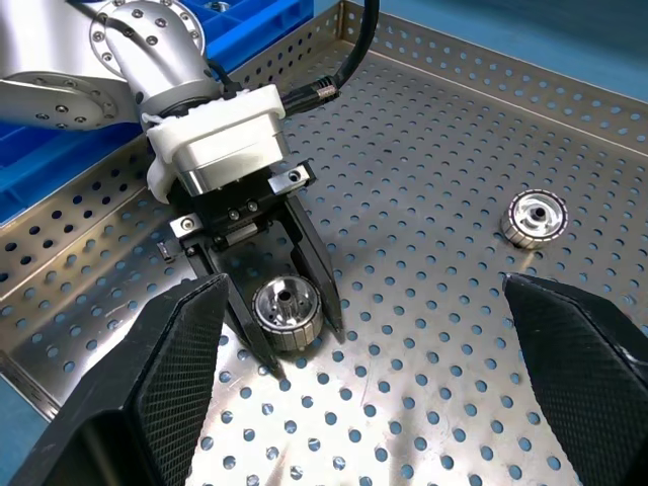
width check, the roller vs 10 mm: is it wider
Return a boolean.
true
